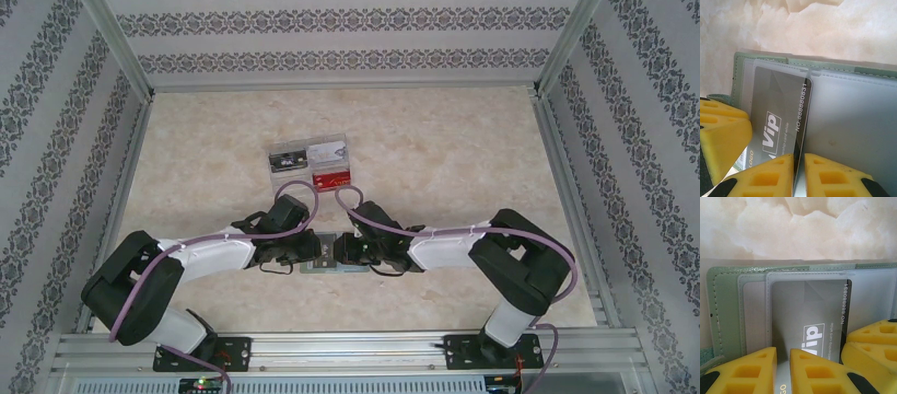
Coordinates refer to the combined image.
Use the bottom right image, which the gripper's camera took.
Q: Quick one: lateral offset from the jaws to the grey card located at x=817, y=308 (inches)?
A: 0.8 to the right
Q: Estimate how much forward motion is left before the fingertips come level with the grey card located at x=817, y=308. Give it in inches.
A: 0.7
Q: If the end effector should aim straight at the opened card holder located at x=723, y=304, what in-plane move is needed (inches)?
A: 1.1 to the left, 1.4 up
